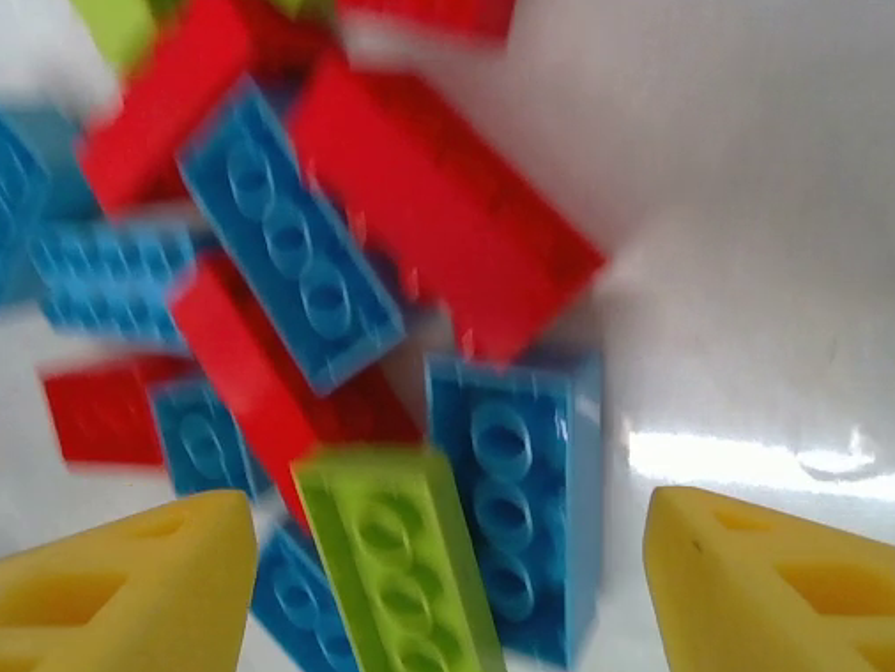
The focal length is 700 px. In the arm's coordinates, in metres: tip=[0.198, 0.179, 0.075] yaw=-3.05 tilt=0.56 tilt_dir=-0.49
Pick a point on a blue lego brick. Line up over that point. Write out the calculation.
Blue lego brick: pixel (328, 303)
Where the gripper would land: (555, 411)
Gap right in the picture ≈ -0.054 m
Gap up in the picture ≈ 0.016 m
Picture right, in the arm's axes = (cos(yaw), sin(yaw)) = (cos(-3.05), sin(-3.05)) = (-0.996, -0.091)
Picture up, in the arm's axes = (-sin(yaw), cos(yaw)) = (0.091, -0.996)
Move = gap right * picture right + gap up * picture up = -0.054 * (-0.996, -0.091) + 0.016 * (0.091, -0.996) = (0.055, -0.011) m
New position = tip + move = (0.198, 0.179) + (0.055, -0.011) = (0.253, 0.168) m
Distance to move = sqrt(0.055^2 + (-0.011)^2) = 0.056 m
Lined up already (within 0.02 m)? 0.056 >= 0.02, so no
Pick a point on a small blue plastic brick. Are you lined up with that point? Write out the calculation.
Small blue plastic brick: pixel (517, 428)
Where the gripper would land: (555, 411)
Gap right in the picture ≈ -0.006 m
Gap up in the picture ≈ -0.003 m
Picture right, in the arm's axes = (cos(yaw), sin(yaw)) = (cos(-3.05), sin(-3.05)) = (-0.996, -0.091)
Picture up, in the arm's axes = (-sin(yaw), cos(yaw)) = (0.091, -0.996)
Move = gap right * picture right + gap up * picture up = -0.006 * (-0.996, -0.091) + (-0.003) * (0.091, -0.996) = (0.006, 0.004) m
New position = tip + move = (0.198, 0.179) + (0.006, 0.004) = (0.204, 0.183) m
Distance to move = sqrt(0.006^2 + 0.004^2) = 0.007 m
Lined up (within 0.02 m)? 0.007 < 0.02, so yes
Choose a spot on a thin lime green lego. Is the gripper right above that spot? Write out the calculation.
Thin lime green lego: pixel (382, 506)
Where the gripper would land: (555, 411)
Gap right in the picture ≈ -0.028 m
Gap up in the picture ≈ -0.019 m
Picture right, in the arm's axes = (cos(yaw), sin(yaw)) = (cos(-3.05), sin(-3.05)) = (-0.996, -0.091)
Picture up, in the arm's axes = (-sin(yaw), cos(yaw)) = (0.091, -0.996)
Move = gap right * picture right + gap up * picture up = -0.028 * (-0.996, -0.091) + (-0.019) * (0.091, -0.996) = (0.026, 0.021) m
New position = tip + move = (0.198, 0.179) + (0.026, 0.021) = (0.224, 0.200) m
Distance to move = sqrt(0.026^2 + 0.021^2) = 0.033 m
Lined up (within 0.02 m)? 0.033 >= 0.02, so no
